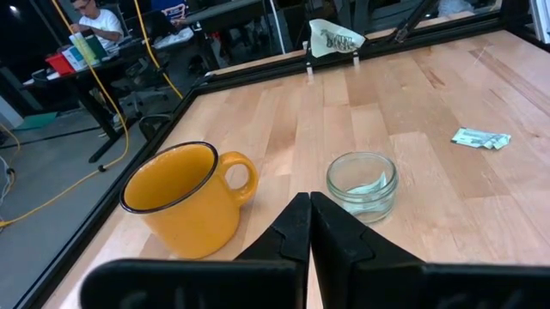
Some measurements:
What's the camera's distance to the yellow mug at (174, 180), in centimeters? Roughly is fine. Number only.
35
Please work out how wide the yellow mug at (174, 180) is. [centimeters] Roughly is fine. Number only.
13
